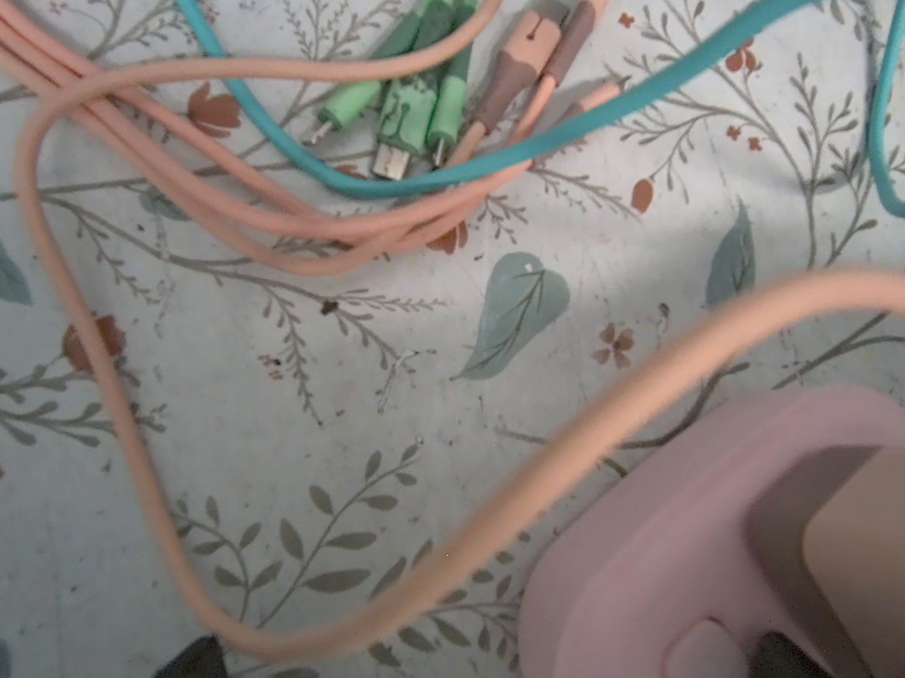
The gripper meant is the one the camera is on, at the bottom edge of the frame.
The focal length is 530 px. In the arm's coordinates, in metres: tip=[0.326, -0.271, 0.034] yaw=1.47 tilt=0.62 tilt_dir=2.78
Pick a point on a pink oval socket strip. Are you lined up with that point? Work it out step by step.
Pink oval socket strip: pixel (649, 605)
Where the gripper would land if lowered vertically: (461, 622)
Offset right in the picture ≈ 0.030 m
Offset up in the picture ≈ 0.011 m
Picture right, in the arm's axes = (cos(yaw), sin(yaw)) = (cos(1.47), sin(1.47)) = (0.101, 0.995)
Picture up, in the arm's axes = (-sin(yaw), cos(yaw)) = (-0.995, 0.101)
Move = offset right · picture right + offset up · picture up = 0.030 · (0.101, 0.995) + 0.011 · (-0.995, 0.101) = (-0.008, 0.031) m
Target = tip + move = (0.326, -0.271) + (-0.008, 0.031) = (0.318, -0.240) m
Length of the move = √((-0.008)² + 0.031²) = 0.032 m
Lined up (within 0.02 m)? 0.032 ≥ 0.02, so no
